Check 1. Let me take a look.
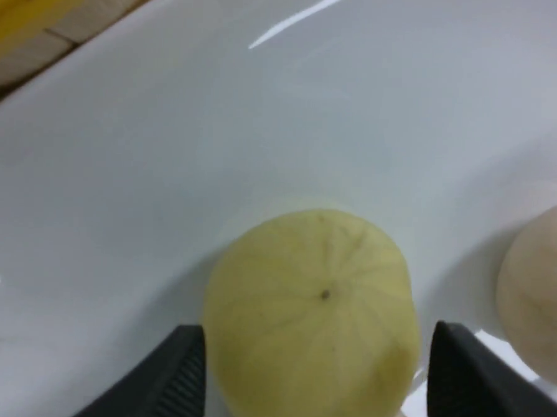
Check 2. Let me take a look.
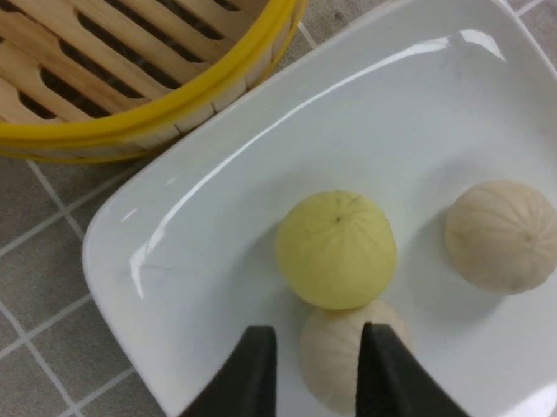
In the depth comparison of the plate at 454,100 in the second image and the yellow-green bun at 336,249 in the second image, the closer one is the yellow-green bun.
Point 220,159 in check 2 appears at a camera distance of 263mm.
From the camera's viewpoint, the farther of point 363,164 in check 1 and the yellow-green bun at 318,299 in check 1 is point 363,164 in check 1.
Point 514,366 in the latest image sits 274mm from the camera.
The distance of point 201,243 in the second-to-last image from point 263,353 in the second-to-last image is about 44mm.
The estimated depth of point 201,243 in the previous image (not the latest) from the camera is 148mm.
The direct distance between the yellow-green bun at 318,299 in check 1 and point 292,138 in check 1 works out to 50mm.
